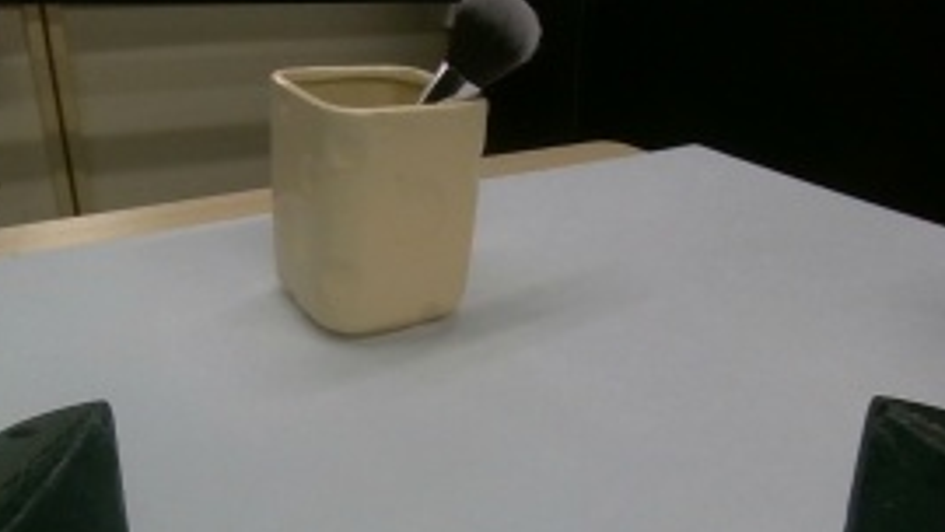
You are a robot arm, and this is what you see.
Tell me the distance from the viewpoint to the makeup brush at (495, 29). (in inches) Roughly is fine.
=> Close to 12 inches.
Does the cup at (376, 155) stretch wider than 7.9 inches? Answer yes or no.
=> no
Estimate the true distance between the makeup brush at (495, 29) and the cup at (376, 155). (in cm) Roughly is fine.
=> It comes to 7 centimeters.
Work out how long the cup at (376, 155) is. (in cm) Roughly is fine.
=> It's about 13 centimeters long.
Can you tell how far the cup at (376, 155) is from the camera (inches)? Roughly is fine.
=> Depth: 12 inches.
